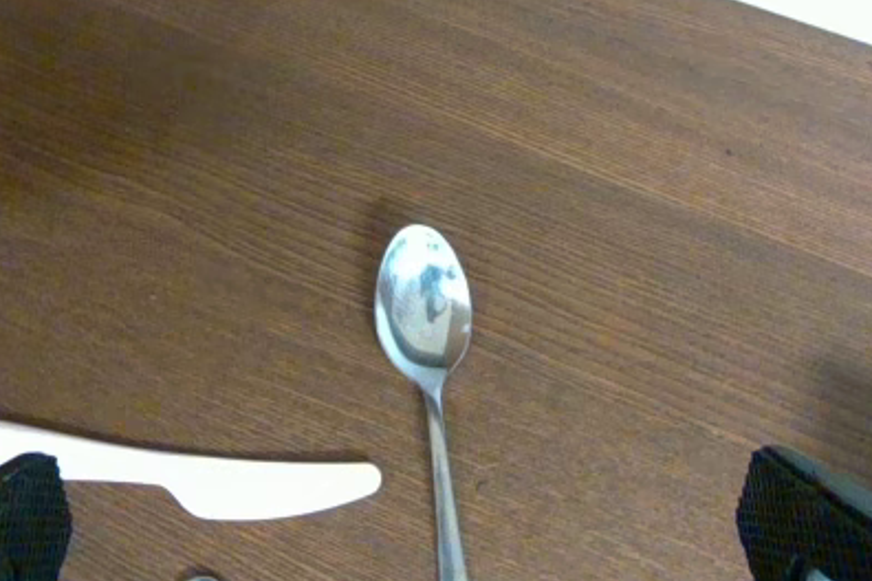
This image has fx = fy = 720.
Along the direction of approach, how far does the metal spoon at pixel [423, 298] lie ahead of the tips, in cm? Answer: ~18.4 centimeters
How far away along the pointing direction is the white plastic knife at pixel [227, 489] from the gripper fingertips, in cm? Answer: ~13.2 centimeters
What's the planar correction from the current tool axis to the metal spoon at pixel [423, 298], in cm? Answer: right 0.6 centimeters, then down 8.0 centimeters
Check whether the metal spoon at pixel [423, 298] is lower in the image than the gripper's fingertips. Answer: no
